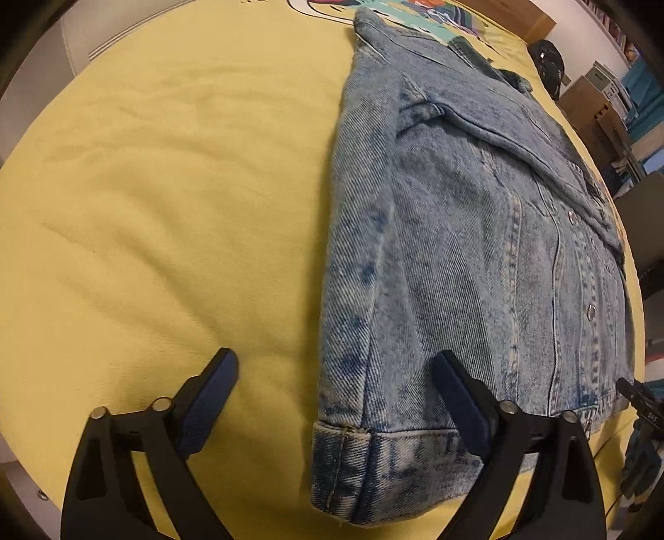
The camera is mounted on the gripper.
[request] Where along the depth axis is point (164, 347), counting from the camera?
[reply] From where the picture was taken, point (164, 347) is about 0.096m away.
[request] the camera and the yellow bed cover at (165, 207) less than 0.3m apart? (Y/N)
[reply] Y.
[request] The light-blue denim jacket at (456, 232) is less than 0.06m from camera, true? (Y/N)
[reply] N.
[request] what is distance of point (425, 120) to the camera
[reply] Measured from the camera, point (425, 120) is 0.149m away.
